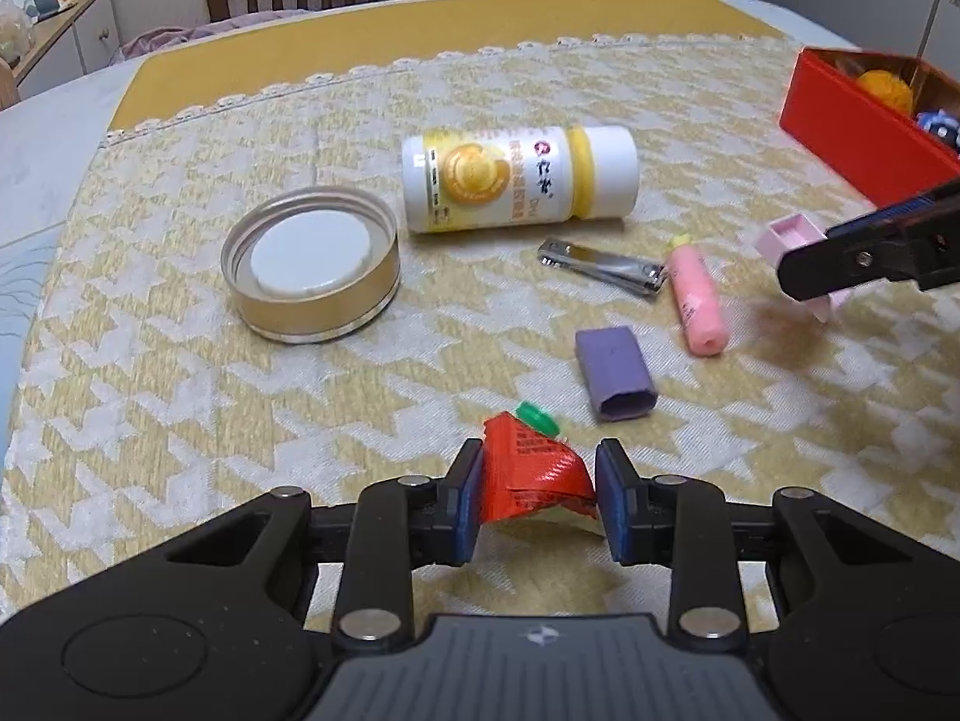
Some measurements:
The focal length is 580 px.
Sliding the yellow-and-white bottle seen at (517,174) straight sideways in the image until it meets the pale pink block seen at (801,226), which direction would it travel: right or left?
=> right
If you packed items into a bag while scanning the picture left to right, would the pale pink block seen at (801,226) go in after the yellow-and-white bottle seen at (517,174)?
=> yes
